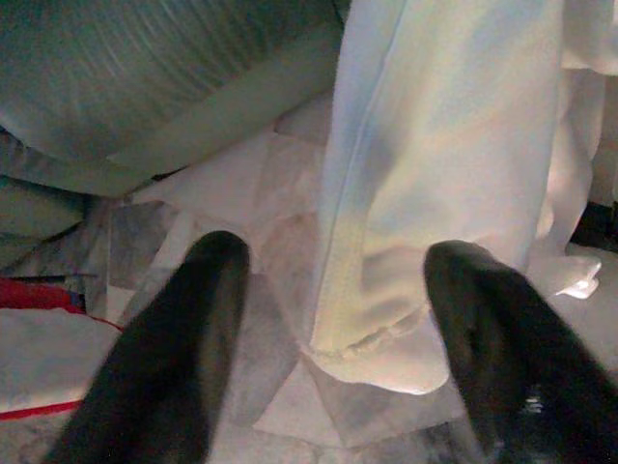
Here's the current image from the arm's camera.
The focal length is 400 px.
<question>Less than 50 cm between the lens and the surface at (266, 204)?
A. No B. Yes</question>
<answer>A</answer>
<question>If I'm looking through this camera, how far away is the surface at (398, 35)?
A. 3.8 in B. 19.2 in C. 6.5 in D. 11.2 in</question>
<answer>A</answer>
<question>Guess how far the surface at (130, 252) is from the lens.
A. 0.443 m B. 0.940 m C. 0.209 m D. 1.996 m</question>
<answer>B</answer>
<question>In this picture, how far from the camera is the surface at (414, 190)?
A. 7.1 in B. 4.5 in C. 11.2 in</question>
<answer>B</answer>
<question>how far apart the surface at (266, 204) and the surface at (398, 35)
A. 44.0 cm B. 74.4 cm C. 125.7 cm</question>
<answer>B</answer>
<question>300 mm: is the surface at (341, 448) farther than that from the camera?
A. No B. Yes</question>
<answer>B</answer>
